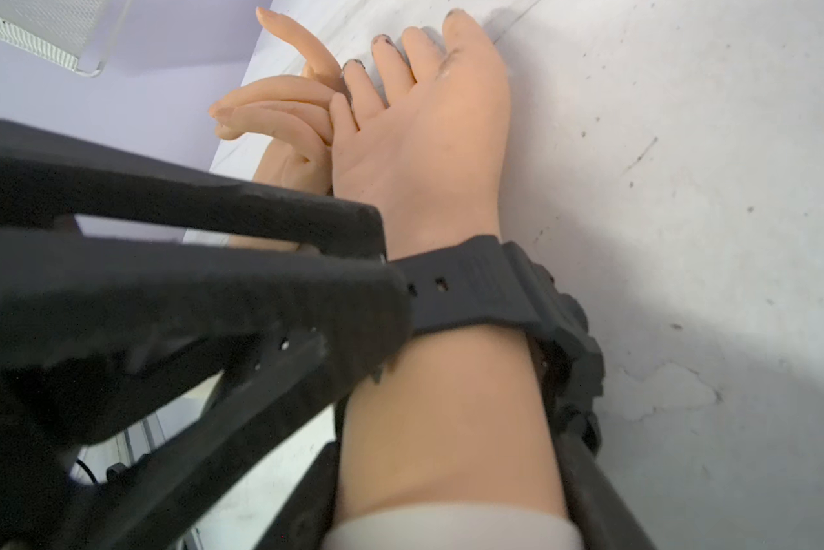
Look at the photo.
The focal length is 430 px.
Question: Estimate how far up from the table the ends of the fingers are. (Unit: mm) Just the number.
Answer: 44

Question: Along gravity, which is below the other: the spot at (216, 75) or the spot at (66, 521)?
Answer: spot at (216, 75)

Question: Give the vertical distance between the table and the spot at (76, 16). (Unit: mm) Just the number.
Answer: 143

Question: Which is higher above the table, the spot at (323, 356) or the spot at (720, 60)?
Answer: spot at (323, 356)

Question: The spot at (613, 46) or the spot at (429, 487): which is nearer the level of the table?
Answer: spot at (613, 46)

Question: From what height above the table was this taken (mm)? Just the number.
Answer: 123

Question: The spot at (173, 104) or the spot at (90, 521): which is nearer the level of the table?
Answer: spot at (173, 104)

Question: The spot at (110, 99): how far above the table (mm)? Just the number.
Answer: 100

